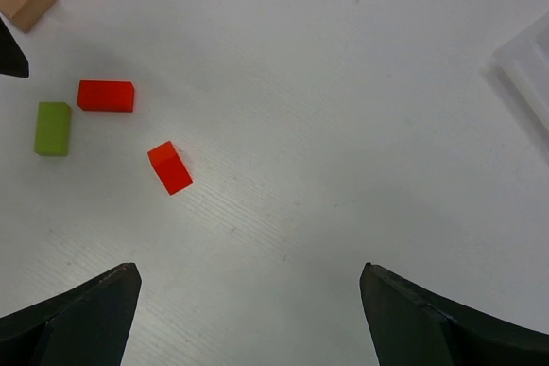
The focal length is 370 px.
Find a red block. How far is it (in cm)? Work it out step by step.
Location: (97, 95)
Endpoints: (78, 95), (133, 97)
Span in pixels = √((133 − 78)² + (97 − 95)²) = 55 px
Actual span ≈ 5.2 cm
Distance = focal length × actual span ÷ span in pixels = 370 × 5.2 ÷ 55 = 35.0 cm
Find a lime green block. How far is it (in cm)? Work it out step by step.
Location: (52, 122)
Endpoints: (51, 155), (54, 102)
Span in pixels = √((54 − 51)² + (155 − 102)²) = 53 px
Actual span ≈ 5.1 cm
Distance = focal length × actual span ÷ span in pixels = 370 × 5.1 ÷ 53 = 35.6 cm
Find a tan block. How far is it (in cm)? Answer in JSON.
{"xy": [20, 12], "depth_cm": 35.2}
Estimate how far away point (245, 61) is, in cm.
36.4
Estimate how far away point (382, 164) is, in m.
0.349
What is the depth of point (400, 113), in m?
0.356
